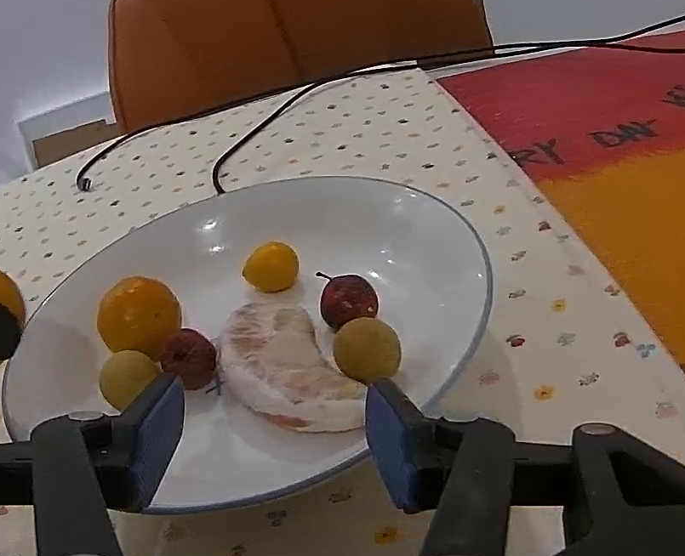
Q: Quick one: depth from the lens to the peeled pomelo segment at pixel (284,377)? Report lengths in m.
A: It's 0.232 m away.
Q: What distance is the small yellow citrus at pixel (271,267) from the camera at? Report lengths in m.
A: Looks like 0.302 m.
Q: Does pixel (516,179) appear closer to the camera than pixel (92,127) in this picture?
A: Yes
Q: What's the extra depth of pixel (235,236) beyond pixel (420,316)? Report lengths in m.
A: by 0.072 m
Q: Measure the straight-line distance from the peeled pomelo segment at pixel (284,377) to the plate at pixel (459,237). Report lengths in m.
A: About 0.092 m, straight-line.
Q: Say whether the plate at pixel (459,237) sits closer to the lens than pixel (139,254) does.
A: Yes
